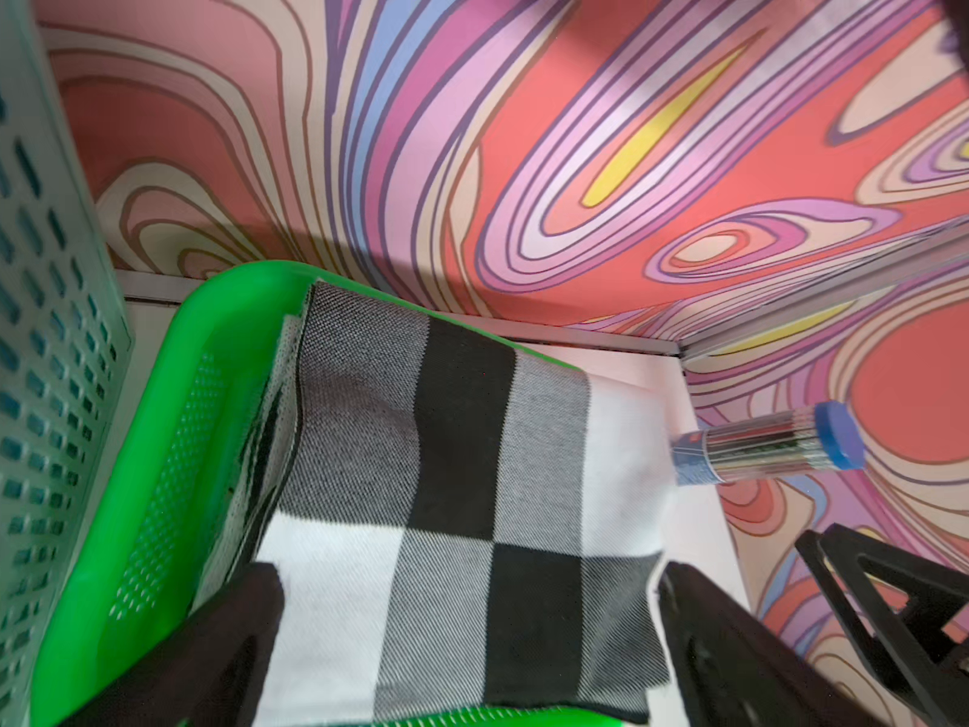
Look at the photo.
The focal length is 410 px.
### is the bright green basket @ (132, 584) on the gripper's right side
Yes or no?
No

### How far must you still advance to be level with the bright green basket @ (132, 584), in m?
0.073 m

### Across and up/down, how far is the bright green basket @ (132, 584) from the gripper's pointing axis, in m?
Left 0.170 m; down 0.101 m

